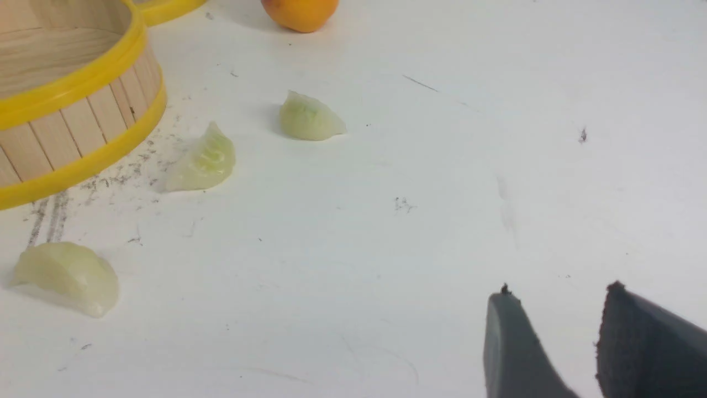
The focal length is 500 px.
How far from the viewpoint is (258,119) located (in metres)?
0.39

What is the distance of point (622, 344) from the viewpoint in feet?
0.33

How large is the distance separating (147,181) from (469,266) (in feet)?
0.72

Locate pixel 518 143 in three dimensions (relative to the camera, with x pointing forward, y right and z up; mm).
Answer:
(359, 111, 46)

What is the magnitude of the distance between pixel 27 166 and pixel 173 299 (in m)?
0.14

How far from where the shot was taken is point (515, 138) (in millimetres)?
364

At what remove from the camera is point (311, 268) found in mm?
280

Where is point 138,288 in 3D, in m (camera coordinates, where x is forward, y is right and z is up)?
(0.272, -0.122, -0.043)

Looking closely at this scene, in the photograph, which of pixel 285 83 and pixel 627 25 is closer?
pixel 285 83

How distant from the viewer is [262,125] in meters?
0.38

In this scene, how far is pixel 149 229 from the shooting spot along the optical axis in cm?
30.5

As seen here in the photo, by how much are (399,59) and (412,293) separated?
0.26 m

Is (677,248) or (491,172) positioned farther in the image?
(491,172)

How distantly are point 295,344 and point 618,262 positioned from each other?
18.2cm

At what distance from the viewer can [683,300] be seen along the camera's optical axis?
26.1 cm

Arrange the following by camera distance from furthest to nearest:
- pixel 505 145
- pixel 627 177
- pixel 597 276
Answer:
1. pixel 505 145
2. pixel 627 177
3. pixel 597 276

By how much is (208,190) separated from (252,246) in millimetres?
62

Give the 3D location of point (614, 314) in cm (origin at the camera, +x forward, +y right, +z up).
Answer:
(10.2, 5.0, -2.1)

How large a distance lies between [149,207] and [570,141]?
0.29 m

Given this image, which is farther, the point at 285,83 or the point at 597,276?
the point at 285,83

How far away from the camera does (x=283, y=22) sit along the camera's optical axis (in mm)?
484

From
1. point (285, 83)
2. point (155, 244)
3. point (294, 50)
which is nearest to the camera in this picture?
point (155, 244)

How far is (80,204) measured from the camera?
321 mm
